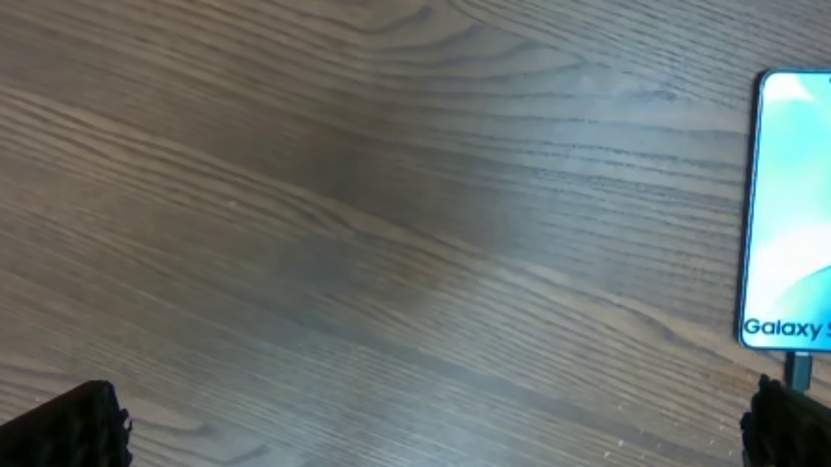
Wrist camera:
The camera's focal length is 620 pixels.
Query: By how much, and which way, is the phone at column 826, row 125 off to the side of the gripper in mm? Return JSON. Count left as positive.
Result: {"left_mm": -221}
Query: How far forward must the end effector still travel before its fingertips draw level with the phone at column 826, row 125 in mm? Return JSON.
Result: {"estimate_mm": 245}
